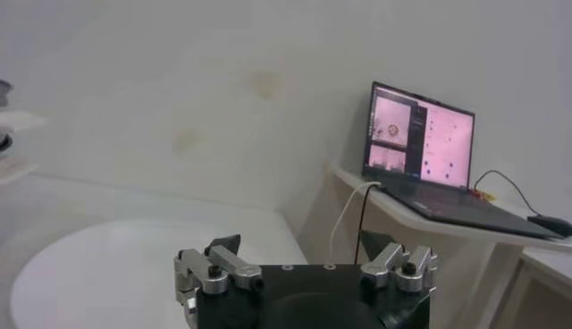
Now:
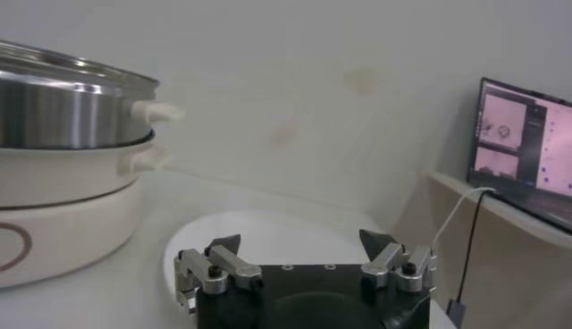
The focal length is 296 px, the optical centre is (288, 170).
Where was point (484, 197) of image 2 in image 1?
[370, 190]
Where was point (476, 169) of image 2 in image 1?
[370, 165]
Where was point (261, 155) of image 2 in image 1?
[165, 159]
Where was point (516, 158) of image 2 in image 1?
[403, 154]
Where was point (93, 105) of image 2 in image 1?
out of view
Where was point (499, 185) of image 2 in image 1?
[388, 178]
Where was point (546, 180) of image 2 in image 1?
[428, 171]
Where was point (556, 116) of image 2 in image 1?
[434, 116]
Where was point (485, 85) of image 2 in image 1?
[376, 88]
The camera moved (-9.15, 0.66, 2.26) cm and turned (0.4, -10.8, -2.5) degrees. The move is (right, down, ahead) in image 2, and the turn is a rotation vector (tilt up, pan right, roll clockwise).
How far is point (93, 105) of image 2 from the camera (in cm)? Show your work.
Match in image 1: out of view, so can't triangulate
Depth by eye ≈ 29.0 cm
